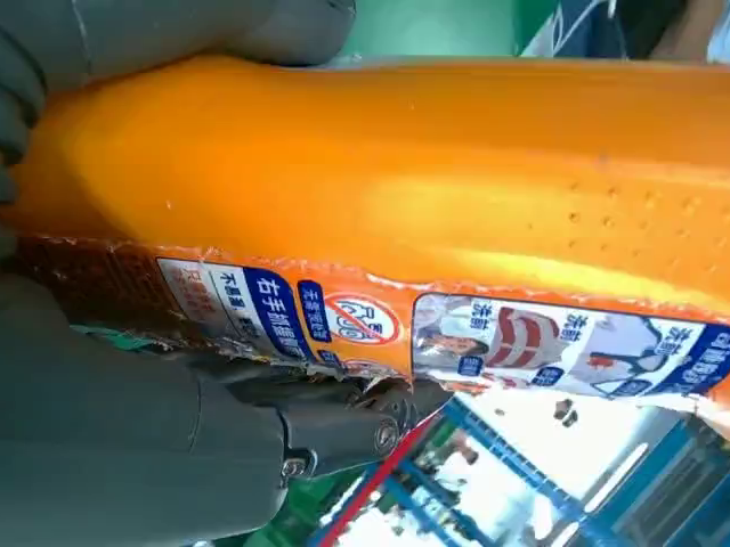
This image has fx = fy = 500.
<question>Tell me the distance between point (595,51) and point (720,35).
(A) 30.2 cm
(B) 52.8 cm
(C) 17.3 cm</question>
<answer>(A)</answer>
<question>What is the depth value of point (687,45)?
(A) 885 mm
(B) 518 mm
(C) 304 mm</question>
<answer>(A)</answer>
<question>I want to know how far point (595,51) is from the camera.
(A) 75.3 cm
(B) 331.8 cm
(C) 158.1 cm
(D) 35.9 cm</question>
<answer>(A)</answer>
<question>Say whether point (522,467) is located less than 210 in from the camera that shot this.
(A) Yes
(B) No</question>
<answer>(A)</answer>
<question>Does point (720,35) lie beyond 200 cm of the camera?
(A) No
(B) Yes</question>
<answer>(A)</answer>
